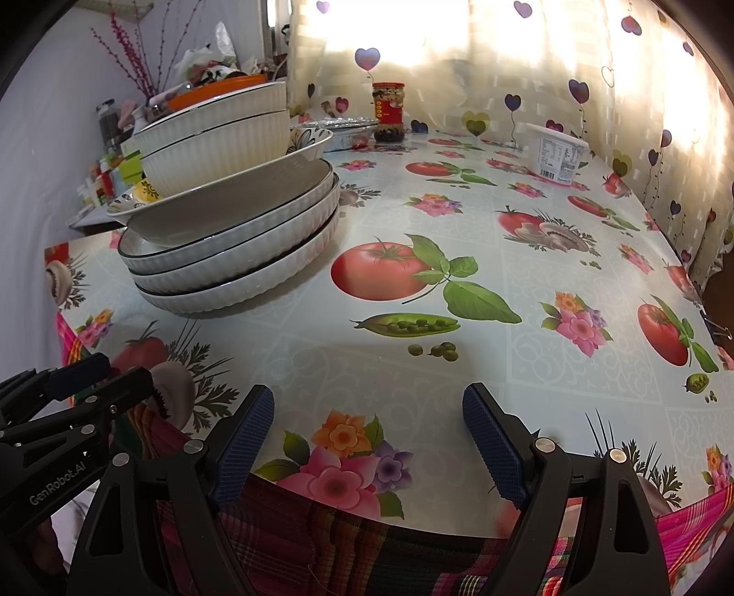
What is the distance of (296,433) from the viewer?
0.112m

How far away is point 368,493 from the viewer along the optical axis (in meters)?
0.093

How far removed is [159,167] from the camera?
121mm

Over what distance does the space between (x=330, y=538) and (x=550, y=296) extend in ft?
0.629

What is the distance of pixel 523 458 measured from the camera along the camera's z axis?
60mm

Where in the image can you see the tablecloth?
[459,220]

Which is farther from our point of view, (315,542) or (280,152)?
(280,152)

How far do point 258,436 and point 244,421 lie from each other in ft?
0.044

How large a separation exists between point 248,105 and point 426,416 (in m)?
0.190

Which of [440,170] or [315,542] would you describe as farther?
[440,170]

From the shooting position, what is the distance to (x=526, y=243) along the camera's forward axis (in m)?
0.215

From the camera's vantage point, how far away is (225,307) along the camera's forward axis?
0.171 metres

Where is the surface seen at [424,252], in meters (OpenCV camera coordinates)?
(0.043, -0.045, 0.205)

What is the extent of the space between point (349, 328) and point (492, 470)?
0.103 meters

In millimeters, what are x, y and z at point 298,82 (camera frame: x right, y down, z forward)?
(-164, -556, 503)

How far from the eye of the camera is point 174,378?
132mm

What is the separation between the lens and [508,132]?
0.529 metres

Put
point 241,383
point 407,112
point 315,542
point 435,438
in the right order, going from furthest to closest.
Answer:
point 407,112 > point 241,383 > point 435,438 > point 315,542
